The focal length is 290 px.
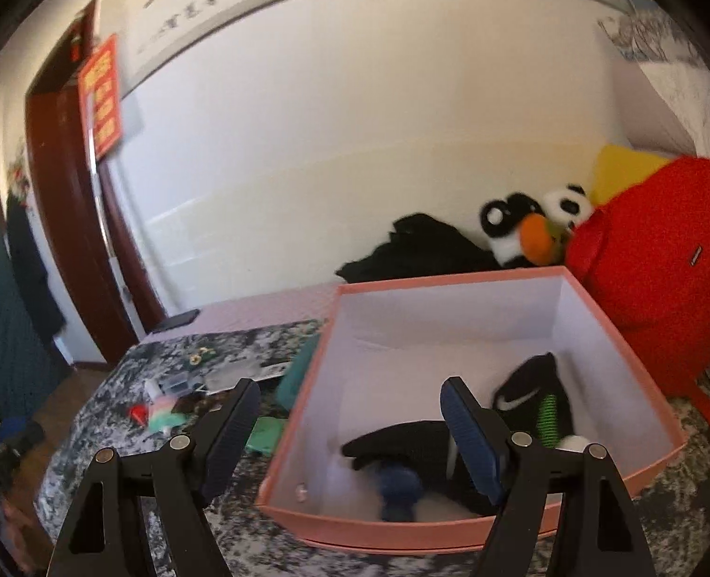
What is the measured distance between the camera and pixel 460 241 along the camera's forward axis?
2.249ft

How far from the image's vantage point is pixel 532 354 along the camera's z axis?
38.0 centimetres

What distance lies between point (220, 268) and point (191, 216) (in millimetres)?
204

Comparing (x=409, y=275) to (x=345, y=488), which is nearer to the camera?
(x=345, y=488)

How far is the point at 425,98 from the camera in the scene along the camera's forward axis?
1.871 feet

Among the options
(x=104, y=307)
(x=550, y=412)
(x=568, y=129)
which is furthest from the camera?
(x=104, y=307)

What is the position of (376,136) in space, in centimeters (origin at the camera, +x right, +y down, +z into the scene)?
(5.4, -37.2, 63.6)

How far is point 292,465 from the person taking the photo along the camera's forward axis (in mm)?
203

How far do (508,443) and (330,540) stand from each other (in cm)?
20.5

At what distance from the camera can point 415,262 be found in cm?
68.1

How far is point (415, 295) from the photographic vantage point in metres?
0.396

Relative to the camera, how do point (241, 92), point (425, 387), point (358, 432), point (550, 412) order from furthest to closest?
point (241, 92) > point (425, 387) > point (358, 432) > point (550, 412)

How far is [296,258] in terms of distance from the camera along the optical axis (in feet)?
2.696

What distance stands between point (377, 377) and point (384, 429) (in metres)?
0.147

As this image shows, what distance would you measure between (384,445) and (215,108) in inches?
34.73

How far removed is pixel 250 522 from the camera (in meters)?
0.235

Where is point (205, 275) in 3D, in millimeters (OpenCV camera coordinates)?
(-515, -52, 904)

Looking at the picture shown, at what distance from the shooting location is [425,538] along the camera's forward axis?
13.8cm

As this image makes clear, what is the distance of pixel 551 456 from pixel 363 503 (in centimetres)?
26.0

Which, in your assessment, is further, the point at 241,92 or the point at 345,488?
the point at 241,92

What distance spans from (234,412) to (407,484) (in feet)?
0.711

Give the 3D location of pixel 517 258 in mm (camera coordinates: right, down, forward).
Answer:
(345, -69, 546)

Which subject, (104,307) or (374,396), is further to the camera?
(104,307)
